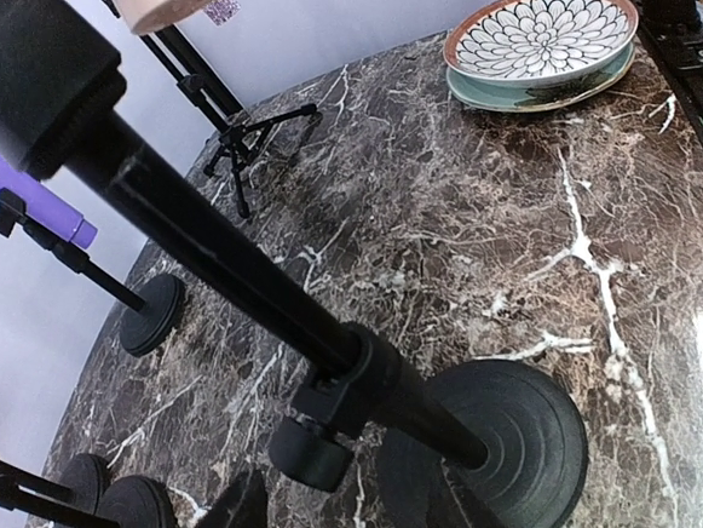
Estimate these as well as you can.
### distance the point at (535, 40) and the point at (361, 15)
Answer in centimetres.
Roughly 34.7 cm in a straight line.

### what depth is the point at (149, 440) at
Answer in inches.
13.2 in from the camera.

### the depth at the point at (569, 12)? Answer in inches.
Estimated at 14.1 in.

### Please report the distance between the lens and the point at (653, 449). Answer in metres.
I'd estimate 0.154 m.

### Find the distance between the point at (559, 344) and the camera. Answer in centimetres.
About 21.5 cm from the camera.

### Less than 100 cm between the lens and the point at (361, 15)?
yes

